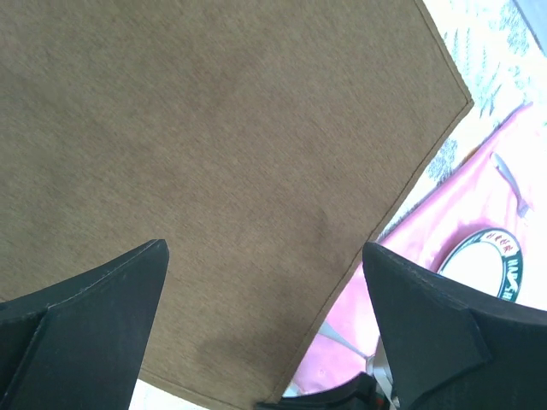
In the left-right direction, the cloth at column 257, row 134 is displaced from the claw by 0.3 in left.
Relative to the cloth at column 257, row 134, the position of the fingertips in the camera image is lower.
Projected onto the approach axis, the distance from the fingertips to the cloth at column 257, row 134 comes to 6.9 in.
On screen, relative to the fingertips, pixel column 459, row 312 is lower.
